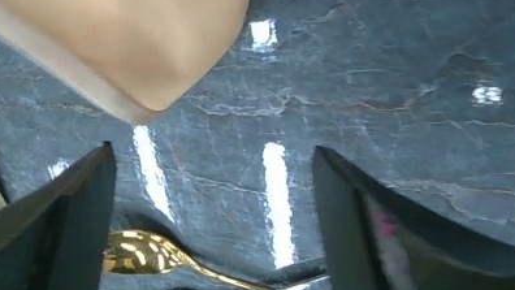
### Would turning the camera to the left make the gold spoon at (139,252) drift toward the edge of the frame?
no

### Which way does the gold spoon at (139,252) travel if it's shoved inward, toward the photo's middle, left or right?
right

